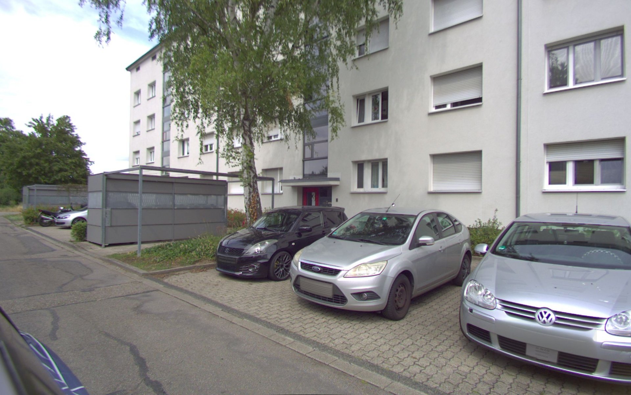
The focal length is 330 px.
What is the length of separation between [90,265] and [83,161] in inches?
909

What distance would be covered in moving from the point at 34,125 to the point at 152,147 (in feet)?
26.7

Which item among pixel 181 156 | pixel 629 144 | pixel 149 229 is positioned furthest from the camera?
pixel 181 156

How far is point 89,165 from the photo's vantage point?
26.6 meters

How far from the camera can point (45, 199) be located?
21750 millimetres

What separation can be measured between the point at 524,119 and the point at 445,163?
2.63 metres

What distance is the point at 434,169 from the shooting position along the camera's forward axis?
38.6 feet

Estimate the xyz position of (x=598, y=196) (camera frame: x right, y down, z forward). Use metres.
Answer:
(7.53, 0.01, 8.57)

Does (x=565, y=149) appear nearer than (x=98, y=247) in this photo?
Yes

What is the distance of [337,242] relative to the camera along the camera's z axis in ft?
17.1

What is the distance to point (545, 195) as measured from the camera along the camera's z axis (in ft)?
30.6

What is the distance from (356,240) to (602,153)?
8.11m

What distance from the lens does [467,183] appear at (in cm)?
1102

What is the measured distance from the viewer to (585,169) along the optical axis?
29.6 feet

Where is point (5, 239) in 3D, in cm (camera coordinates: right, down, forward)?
(-1193, 164, 1283)

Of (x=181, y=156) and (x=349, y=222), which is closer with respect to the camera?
(x=349, y=222)

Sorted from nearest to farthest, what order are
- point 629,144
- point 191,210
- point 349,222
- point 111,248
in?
1. point 349,222
2. point 629,144
3. point 111,248
4. point 191,210

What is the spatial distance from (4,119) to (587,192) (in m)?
61.0

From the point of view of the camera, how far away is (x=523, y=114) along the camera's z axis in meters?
9.73

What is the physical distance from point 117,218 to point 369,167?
9.41 meters

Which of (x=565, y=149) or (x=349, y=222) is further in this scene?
(x=565, y=149)

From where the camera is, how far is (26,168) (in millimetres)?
25458

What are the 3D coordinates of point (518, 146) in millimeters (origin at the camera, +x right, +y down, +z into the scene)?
(6241, -1452, 9836)
